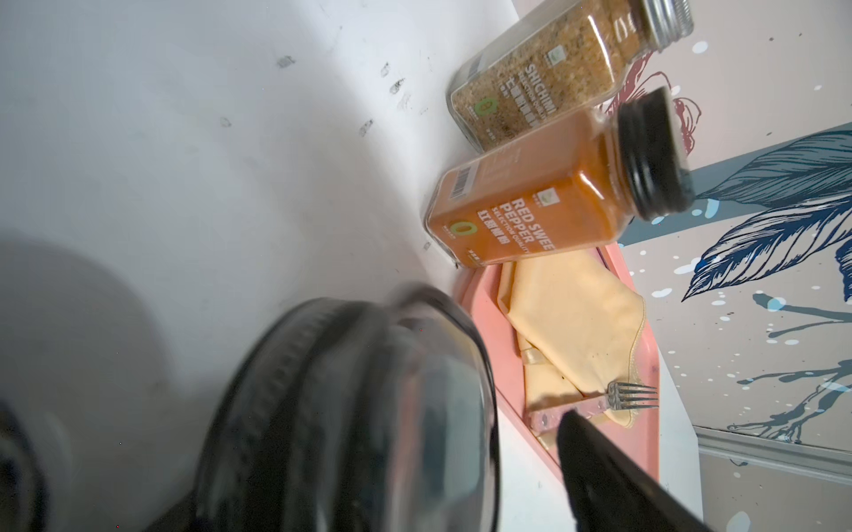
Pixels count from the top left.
> Which way should a virtual pan shift the view, right or left, so that the pink tray near 637,440 drifts toward the edge?
(A) right
(B) left
(B)
> To place a caption next to the fork near 625,396 outside the gap between the fork near 625,396 and the gripper, should it sit to the left or right of the fork near 625,396?
(A) right
(B) left
(A)
